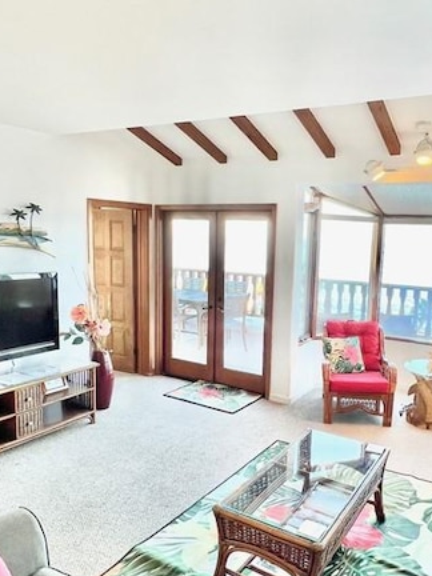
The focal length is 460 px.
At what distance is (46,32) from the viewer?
2.33 metres

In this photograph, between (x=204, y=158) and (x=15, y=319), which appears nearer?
(x=15, y=319)

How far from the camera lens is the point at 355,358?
13.9 feet

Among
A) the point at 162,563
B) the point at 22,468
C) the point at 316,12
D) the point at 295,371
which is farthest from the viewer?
the point at 295,371

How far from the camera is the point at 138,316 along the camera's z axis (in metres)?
5.61

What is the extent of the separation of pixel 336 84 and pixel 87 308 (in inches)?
118

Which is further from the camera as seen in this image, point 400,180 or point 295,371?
point 295,371

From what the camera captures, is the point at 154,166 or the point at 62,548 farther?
the point at 154,166

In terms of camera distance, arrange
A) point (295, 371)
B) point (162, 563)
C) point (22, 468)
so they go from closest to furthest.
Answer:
point (162, 563)
point (22, 468)
point (295, 371)

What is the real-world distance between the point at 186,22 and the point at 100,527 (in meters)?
2.59

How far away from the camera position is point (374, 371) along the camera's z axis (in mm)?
4305

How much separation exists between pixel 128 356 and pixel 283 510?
3.86m

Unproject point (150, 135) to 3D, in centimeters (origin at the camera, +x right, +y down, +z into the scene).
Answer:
(-62, -152, 484)

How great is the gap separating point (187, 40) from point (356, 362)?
3.08m

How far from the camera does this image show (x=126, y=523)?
2.64m

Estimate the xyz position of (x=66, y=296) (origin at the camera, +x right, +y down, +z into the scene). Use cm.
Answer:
(-135, 9, 456)

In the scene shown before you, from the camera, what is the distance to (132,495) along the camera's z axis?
116 inches

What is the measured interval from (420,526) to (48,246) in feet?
12.1

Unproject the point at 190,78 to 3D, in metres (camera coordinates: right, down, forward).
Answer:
(-0.13, -1.21, 2.77)

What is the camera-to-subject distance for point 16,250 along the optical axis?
13.6ft

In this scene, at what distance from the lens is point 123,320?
575 centimetres

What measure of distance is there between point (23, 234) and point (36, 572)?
9.93ft

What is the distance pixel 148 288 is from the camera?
5.52 metres
